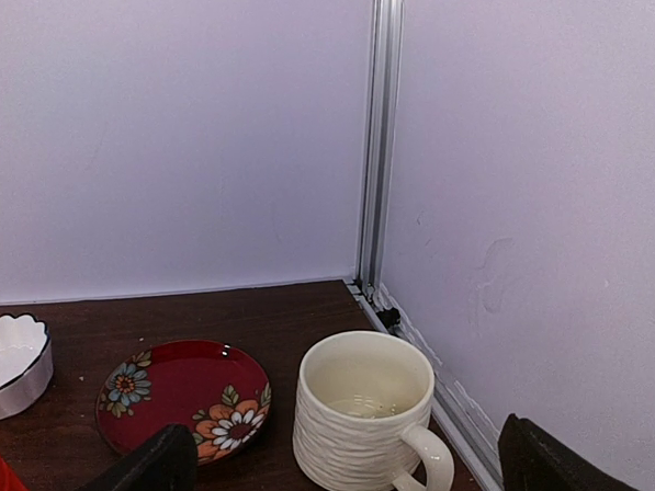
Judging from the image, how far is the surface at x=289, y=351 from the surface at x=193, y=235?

21.5 centimeters.

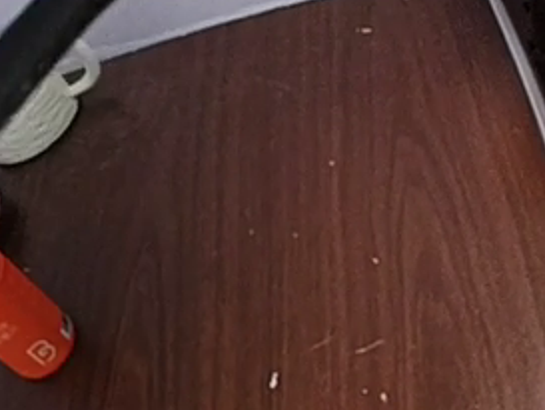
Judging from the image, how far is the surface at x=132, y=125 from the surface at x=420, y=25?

25.3 centimeters.

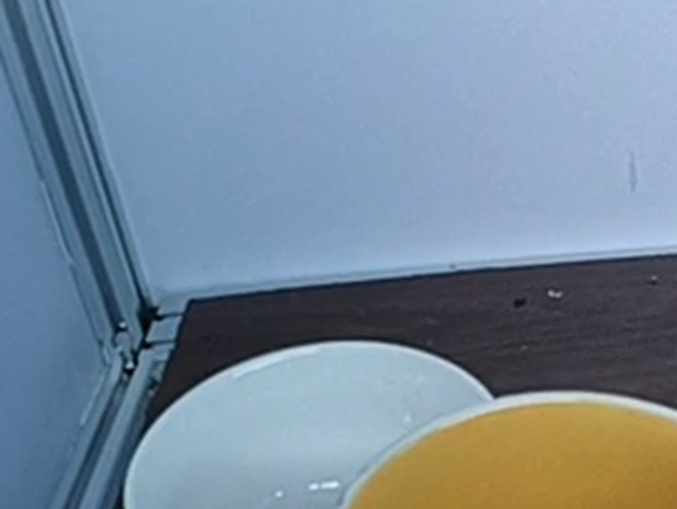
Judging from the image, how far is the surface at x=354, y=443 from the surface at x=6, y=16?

29.5 centimeters.

